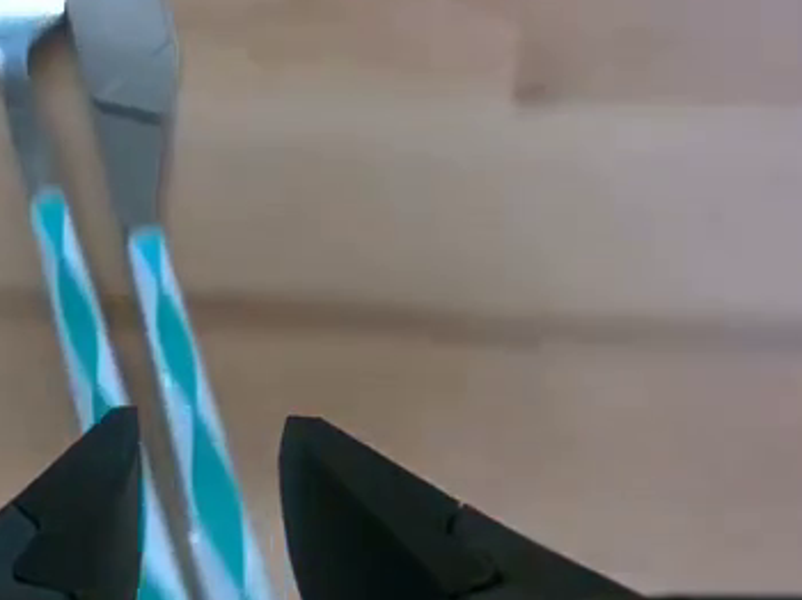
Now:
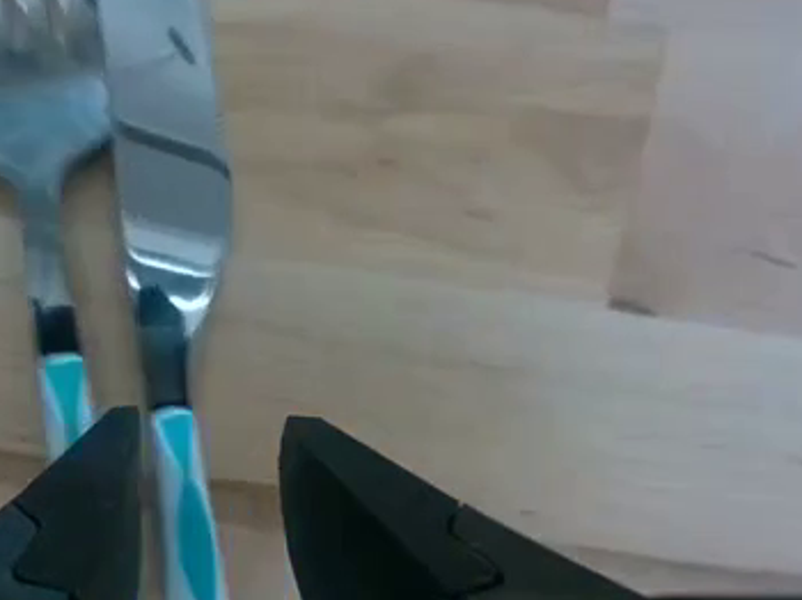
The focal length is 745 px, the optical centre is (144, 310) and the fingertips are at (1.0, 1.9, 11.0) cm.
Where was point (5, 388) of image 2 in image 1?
[6, 236]
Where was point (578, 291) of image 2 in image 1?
[485, 91]
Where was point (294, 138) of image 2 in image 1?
out of view
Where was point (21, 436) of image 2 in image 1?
[24, 274]
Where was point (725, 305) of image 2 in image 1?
[615, 88]
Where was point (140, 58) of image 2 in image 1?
out of view
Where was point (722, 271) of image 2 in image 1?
[610, 59]
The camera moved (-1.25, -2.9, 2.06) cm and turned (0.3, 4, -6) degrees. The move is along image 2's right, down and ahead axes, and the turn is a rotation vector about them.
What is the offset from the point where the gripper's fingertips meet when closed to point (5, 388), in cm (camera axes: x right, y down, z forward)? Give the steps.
Same point in image 1: (6, 236)
Lens distortion: small
Without the rotation = (6, 236) rotated by (-0.3, -4, 6) degrees = (-40, 222)
Parallax in y = 222 - 388 = -166 px
Pixels from centre = 222 - 310 = -88 px
Depth = (focal length * move down - pixels from centre * move ahead) / parallax = (745 * (-2.9) - (-88) * 2.06) / (-166) = (-2160.5 - (-181.28)) / (-166) = -1979.22 / (-166) = 11.9 cm
Right of the camera = (x - centre x) * depth / focal length = (5 - 144) * 11.9 / 745 = -2.2 cm
Down from the camera = (y - centre y) * depth / focal length = (388 - 310) * 11.9 / 745 = 1.2 cm
From the fingertips = (right, down, depth) - fingertips = (-2.2, 1.2, 11.9) - (1.0, 1.9, 11.0) = (-3.2, -0.7, 0.9) cm
Between the fingers? maybe
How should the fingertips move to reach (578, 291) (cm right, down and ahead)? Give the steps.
Same point in image 1: (485, 91)
Lens distortion: small
Without the rotation = (485, 91) rotated by (-0.3, -4, 6) degrees = (444, 135)
Parallax in y = 135 - 291 = -156 px
Pixels from centre = 135 - 310 = -175 px
Depth = (focal length * move down - pixels from centre * move ahead) / parallax = (745 * (-2.9) - (-175) * 2.06) / (-156) = (-2160.5 - (-360.5)) / (-156) = -1800 / (-156) = 11.5 cm
Right of the camera = (x - centre x) * depth / focal length = (578 - 144) * 11.5 / 745 = 6.7 cm
Down from the camera = (y - centre y) * depth / focal length = (291 - 310) * 11.5 / 745 = -0.3 cm
From the fingertips = (right, down, depth) - fingertips = (6.7, -0.3, 11.5) - (1.0, 1.9, 11.0) = (5.7, -2.2, 0.5) cm
Between the fingers? no
